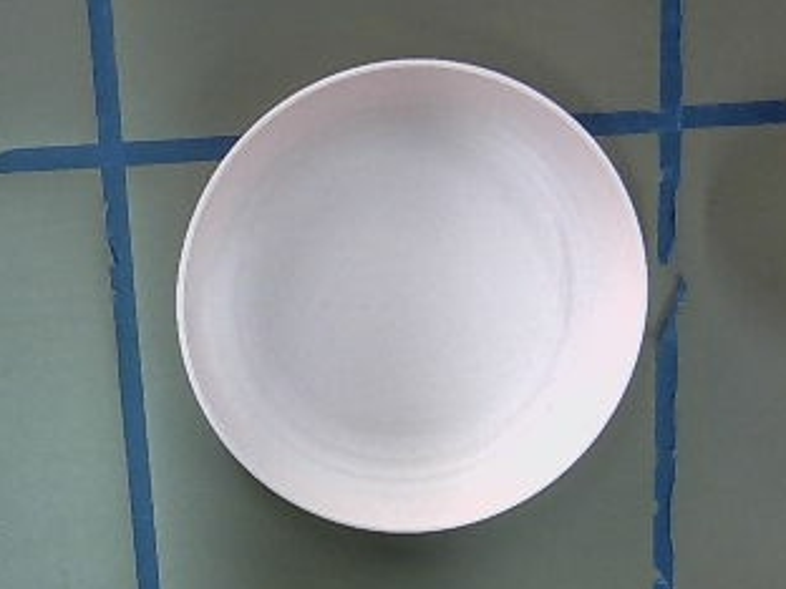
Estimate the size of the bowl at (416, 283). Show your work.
Real span ≈ 19.6 cm
Edge pixels: (411, 61), (411, 532)
Span in the image = 532 - 61 = 471 px
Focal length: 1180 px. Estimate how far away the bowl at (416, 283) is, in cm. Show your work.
Distance from the camera = focal length × real span / span in the image = 1180 × 19.6 / 471 = 49.1 cm
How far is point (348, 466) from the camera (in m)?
0.517
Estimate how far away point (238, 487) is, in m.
0.527
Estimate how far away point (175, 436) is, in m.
0.520
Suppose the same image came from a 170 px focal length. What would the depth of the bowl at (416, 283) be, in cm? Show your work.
Distance from the camera = focal length × real span / span in the image = 170 × 19.6 / 471 = 7.1 cm
